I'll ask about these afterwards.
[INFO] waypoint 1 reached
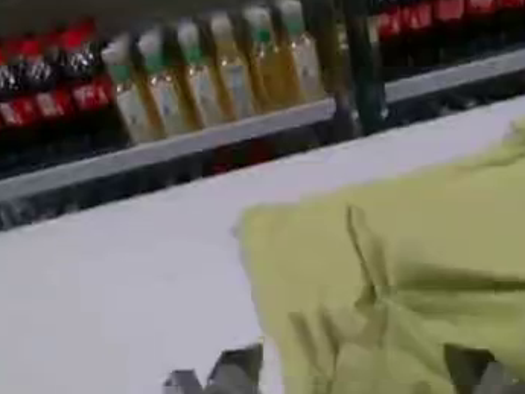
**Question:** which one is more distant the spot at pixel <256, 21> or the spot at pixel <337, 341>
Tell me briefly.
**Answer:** That's the spot at pixel <256, 21>.

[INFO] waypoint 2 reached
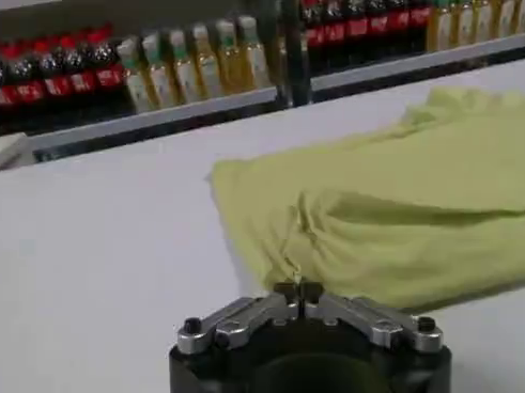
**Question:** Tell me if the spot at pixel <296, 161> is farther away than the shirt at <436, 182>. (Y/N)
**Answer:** Y

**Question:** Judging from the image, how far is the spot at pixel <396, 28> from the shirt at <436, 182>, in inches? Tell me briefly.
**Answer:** Straight line: 38.1 inches.

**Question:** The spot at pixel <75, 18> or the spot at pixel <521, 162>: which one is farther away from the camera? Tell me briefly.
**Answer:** I'd go with the spot at pixel <75, 18>.

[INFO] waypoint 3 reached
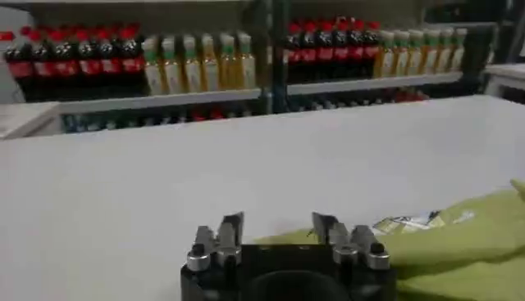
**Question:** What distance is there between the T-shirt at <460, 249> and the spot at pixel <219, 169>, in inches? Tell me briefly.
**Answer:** roughly 12.1 inches

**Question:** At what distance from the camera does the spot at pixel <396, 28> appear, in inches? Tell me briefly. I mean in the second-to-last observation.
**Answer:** 43.7 inches, roughly.

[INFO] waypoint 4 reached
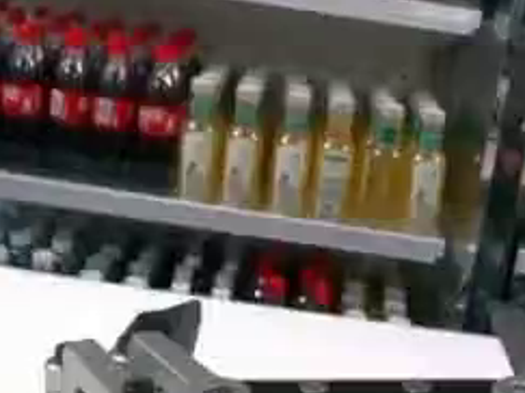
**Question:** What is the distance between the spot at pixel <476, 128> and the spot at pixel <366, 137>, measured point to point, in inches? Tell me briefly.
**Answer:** About 7.2 inches.

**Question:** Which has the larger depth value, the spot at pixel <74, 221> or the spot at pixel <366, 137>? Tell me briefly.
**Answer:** The spot at pixel <74, 221> is the more distant one.

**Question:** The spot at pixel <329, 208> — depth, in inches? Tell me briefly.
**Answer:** It's about 44.7 inches away.

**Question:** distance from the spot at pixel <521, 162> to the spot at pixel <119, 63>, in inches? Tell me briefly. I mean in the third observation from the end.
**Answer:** About 40.2 inches apart.

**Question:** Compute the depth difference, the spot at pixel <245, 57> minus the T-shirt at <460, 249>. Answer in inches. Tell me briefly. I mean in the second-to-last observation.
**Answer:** The spot at pixel <245, 57> sits 32.4 inches further back.

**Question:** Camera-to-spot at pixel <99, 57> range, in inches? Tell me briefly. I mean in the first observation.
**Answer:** I'd say 41.6 inches.

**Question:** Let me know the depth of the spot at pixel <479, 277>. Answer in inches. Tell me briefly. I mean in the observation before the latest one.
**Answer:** Maybe 9.4 inches.

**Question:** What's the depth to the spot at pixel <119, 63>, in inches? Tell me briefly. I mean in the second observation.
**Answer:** 40.7 inches from the camera.

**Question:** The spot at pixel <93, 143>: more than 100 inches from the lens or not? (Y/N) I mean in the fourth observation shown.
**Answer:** N

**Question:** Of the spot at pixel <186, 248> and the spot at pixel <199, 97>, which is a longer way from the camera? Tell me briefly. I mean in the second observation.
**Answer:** The farther one is the spot at pixel <199, 97>.

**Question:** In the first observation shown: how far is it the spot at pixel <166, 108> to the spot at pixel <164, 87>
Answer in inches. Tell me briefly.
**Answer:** approx 1.7 inches

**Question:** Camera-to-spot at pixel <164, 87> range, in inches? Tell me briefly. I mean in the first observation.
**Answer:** 41.8 inches from the camera.

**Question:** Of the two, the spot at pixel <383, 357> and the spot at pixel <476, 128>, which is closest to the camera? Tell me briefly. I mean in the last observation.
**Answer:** the spot at pixel <383, 357>

